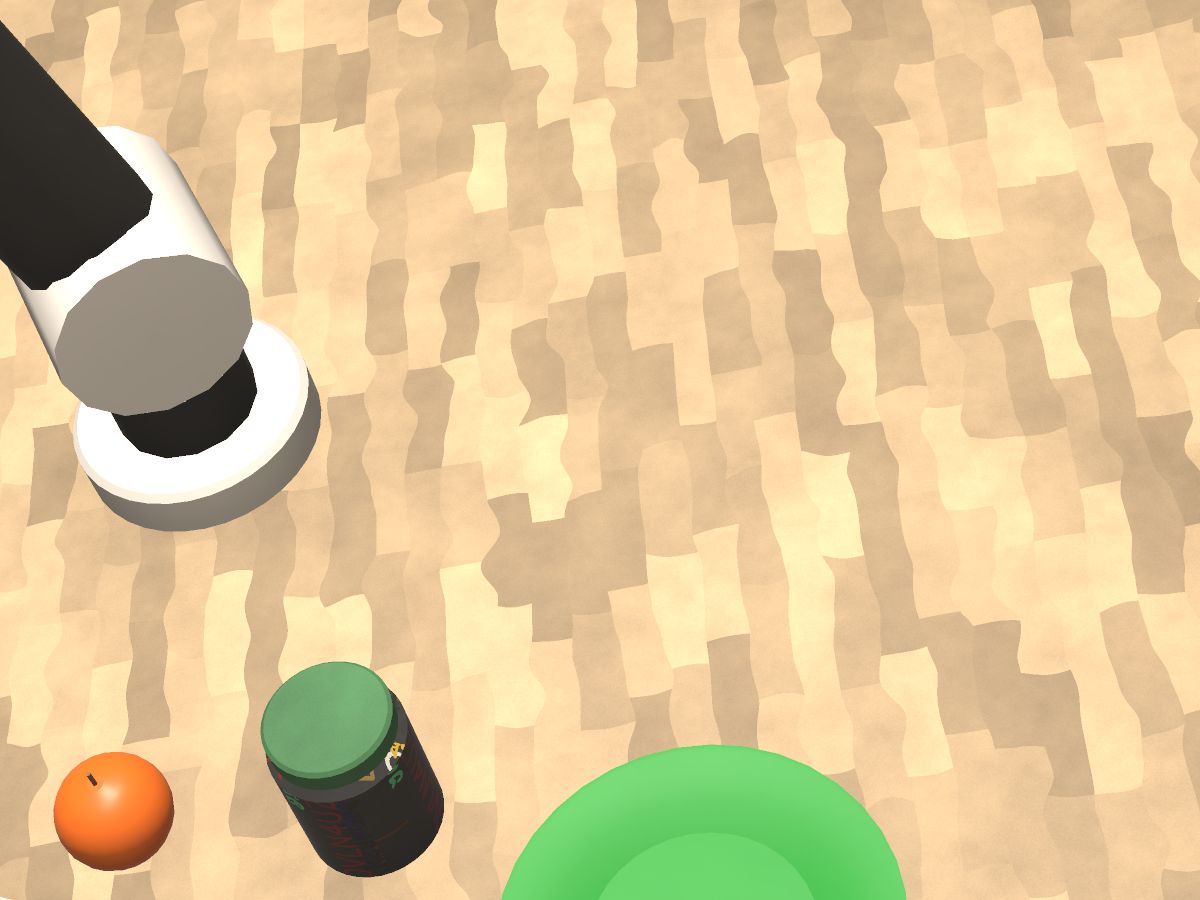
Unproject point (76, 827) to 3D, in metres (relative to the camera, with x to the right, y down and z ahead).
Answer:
(-0.266, 0.192, 1.197)

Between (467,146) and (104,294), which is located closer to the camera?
(104,294)

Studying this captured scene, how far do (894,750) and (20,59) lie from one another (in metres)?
0.555

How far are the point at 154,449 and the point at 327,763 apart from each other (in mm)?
302

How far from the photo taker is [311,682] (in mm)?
1159

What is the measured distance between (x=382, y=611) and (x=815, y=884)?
0.989ft

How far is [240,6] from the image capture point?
1.658 meters

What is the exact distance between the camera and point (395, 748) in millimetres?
1146

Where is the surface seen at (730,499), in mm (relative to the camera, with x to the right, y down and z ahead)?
(72, 27, 1309)

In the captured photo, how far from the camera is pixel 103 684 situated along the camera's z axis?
131.1 cm

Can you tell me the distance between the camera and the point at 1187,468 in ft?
4.150

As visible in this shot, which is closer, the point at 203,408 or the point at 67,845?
the point at 67,845

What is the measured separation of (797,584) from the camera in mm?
1266

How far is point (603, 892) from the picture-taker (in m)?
1.168

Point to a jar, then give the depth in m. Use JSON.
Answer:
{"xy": [352, 769], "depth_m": 1.126}

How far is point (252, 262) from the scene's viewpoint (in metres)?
1.496

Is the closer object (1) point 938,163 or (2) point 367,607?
(2) point 367,607

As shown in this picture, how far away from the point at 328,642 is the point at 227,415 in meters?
0.150
